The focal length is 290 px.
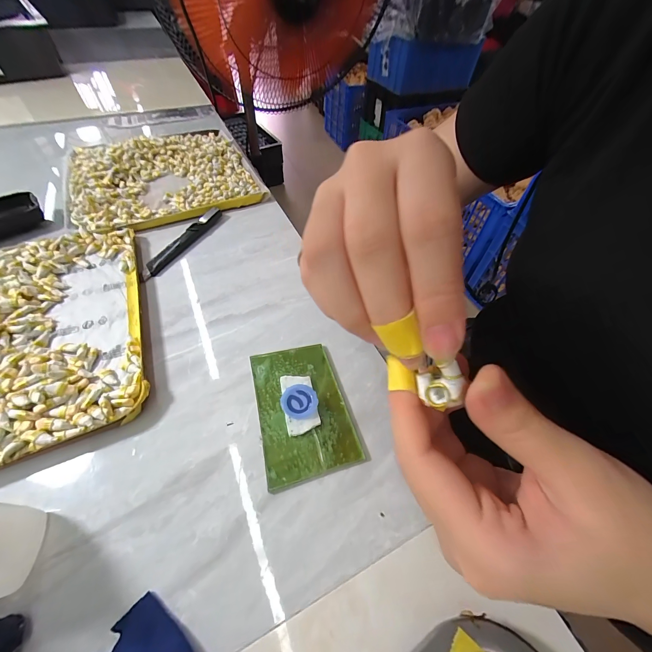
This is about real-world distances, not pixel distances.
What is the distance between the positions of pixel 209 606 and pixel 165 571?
0.032m

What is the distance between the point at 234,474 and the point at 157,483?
0.051 metres

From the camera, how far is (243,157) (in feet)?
1.466

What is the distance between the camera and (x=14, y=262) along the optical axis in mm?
287

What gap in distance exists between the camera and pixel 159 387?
0.772ft

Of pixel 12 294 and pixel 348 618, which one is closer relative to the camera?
pixel 348 618

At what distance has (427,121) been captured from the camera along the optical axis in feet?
5.332

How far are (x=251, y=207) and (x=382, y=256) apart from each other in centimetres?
34.8

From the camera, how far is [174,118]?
0.543 meters

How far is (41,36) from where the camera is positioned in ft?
1.910

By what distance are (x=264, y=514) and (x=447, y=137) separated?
359 millimetres

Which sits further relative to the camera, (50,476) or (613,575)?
(50,476)

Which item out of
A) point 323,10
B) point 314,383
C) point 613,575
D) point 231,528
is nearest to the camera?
point 613,575

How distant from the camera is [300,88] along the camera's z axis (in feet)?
2.240

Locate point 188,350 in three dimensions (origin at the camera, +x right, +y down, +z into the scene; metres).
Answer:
(-0.122, 0.022, 0.256)

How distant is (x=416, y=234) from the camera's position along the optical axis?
0.090 m

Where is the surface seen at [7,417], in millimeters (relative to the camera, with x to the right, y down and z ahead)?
(-218, 62, 197)

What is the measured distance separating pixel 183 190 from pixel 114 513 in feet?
1.236

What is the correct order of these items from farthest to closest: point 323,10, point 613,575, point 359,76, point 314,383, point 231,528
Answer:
point 359,76 > point 323,10 > point 314,383 > point 231,528 > point 613,575

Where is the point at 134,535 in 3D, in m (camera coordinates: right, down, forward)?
(-0.117, 0.128, 0.176)

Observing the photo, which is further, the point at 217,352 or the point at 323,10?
the point at 323,10

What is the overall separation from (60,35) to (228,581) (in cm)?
129.8

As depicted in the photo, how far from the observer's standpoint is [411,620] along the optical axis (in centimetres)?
15.7
